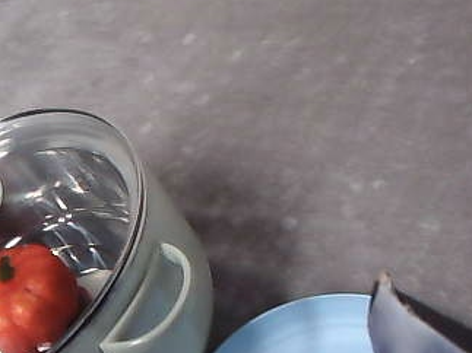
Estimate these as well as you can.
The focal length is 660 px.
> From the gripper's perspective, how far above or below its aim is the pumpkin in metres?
down: 0.161
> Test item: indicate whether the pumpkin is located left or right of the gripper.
left
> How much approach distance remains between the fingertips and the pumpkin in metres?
0.255
